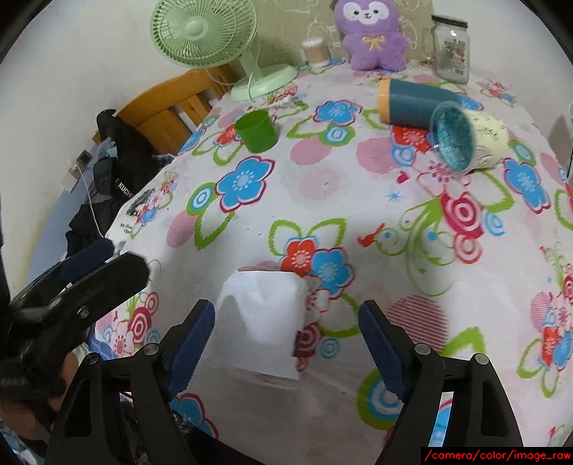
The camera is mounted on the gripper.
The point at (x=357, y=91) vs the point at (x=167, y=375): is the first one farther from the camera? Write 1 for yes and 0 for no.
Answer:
1
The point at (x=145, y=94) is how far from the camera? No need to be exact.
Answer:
Around 59 cm.
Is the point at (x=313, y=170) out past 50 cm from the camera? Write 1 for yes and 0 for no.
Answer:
0
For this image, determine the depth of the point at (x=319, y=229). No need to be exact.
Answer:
I'd estimate 21 cm.
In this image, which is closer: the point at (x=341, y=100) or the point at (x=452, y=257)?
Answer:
Going with the point at (x=452, y=257).
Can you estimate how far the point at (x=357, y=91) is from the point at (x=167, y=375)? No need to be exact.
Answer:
About 43 cm.
